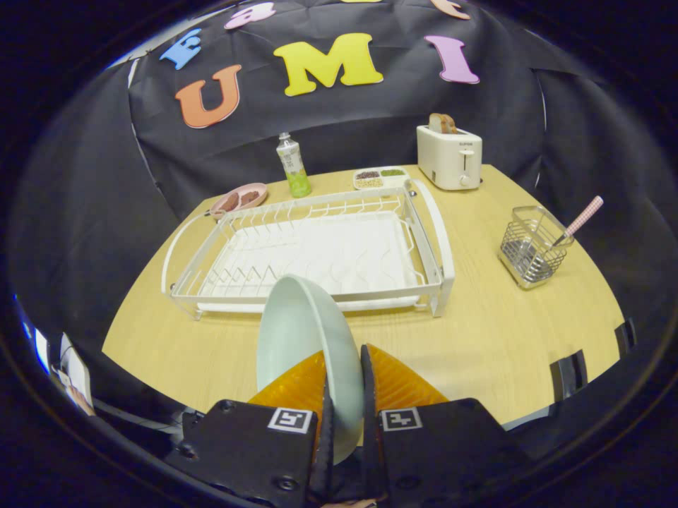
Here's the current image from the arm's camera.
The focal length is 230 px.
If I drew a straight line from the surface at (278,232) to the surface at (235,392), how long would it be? Close to 36.9 centimeters.
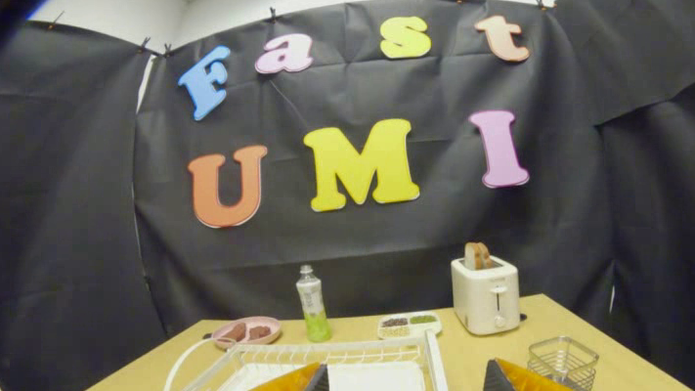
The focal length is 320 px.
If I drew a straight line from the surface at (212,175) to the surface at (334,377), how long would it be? Close to 90.5 centimeters.
